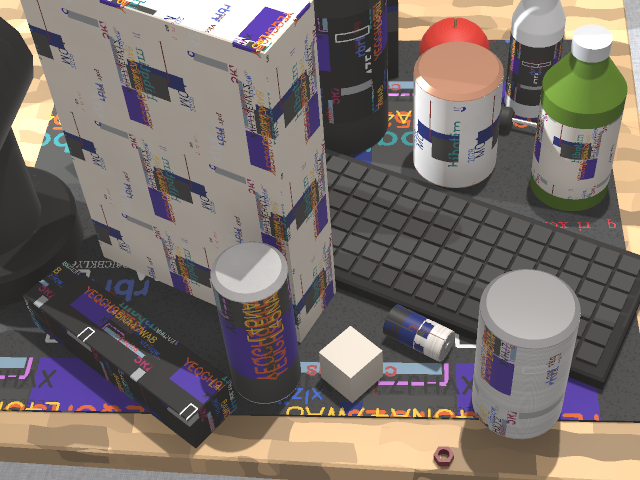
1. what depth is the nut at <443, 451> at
About 78.7 cm.
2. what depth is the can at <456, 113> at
About 88.6 cm.
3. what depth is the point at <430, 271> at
About 87.7 cm.
